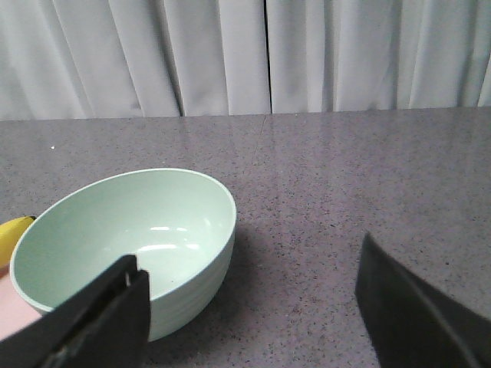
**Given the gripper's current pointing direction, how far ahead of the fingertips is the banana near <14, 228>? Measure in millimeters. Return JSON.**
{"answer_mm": 299}

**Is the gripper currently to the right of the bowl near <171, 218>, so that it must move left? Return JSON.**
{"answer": true}

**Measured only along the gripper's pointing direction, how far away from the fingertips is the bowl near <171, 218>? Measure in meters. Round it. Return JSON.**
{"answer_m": 0.30}

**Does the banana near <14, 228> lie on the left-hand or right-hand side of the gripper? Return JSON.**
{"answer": "left"}

